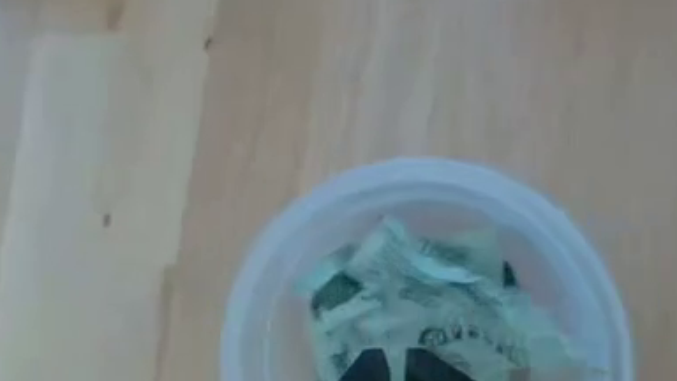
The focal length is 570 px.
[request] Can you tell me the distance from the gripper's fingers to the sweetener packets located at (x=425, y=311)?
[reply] The gap is 6.4 cm.
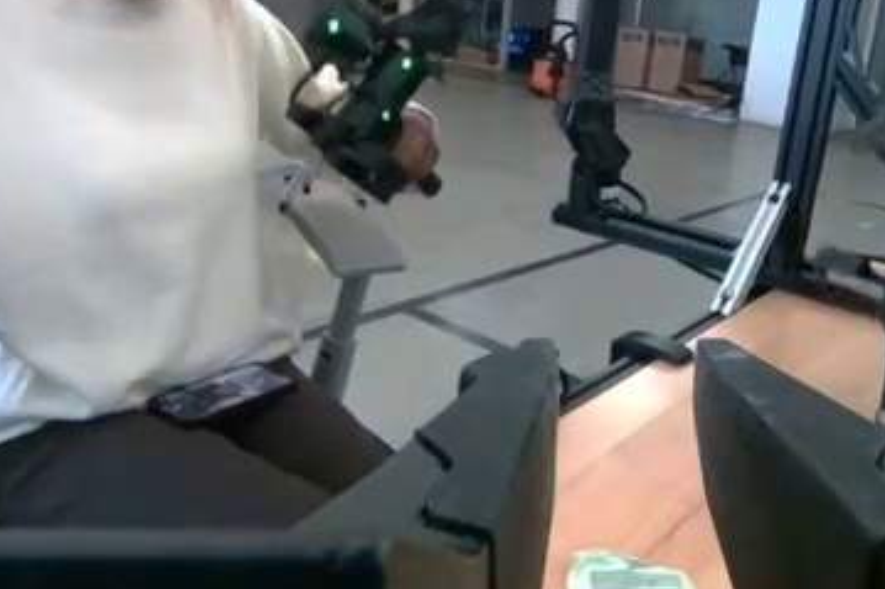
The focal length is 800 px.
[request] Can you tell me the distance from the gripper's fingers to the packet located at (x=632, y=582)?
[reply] The gap is 29.4 cm.
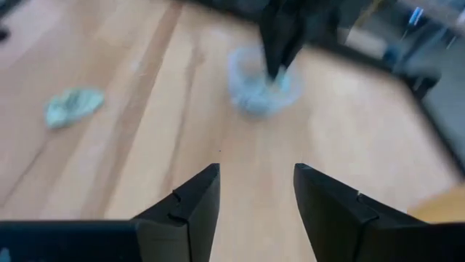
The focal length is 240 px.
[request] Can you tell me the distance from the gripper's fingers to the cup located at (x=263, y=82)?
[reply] The gap is 22.9 cm.
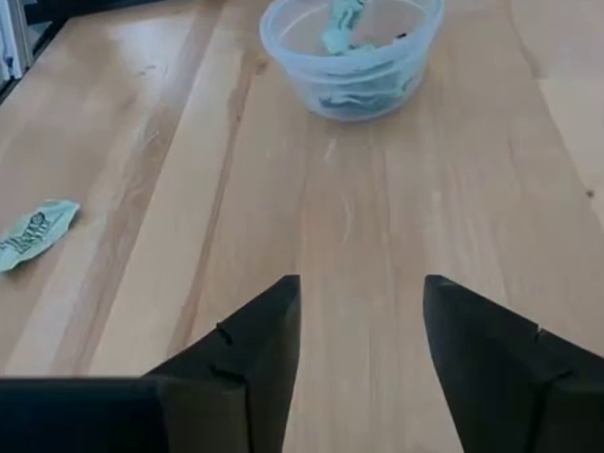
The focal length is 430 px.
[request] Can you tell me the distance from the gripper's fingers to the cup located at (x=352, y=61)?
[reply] The gap is 14.3 cm.
